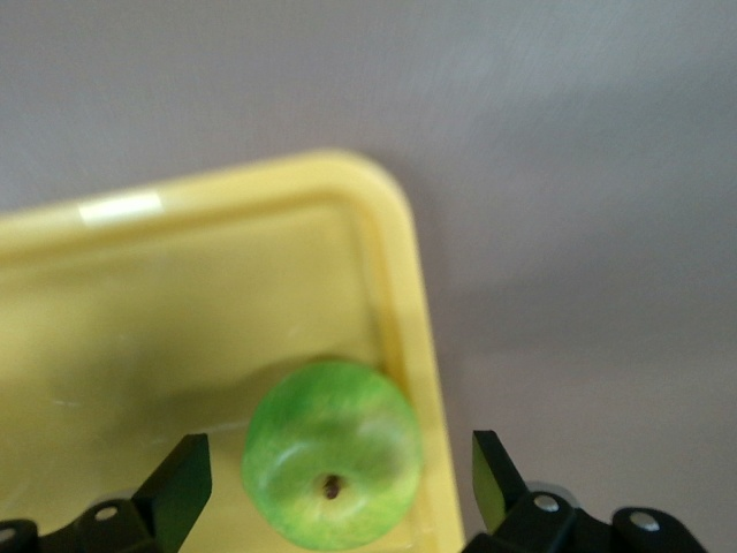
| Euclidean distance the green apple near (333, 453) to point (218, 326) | 8.9 cm |
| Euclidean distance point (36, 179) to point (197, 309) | 10.0 cm |
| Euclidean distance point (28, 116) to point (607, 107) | 27.4 cm |
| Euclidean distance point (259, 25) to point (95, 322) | 16.4 cm |
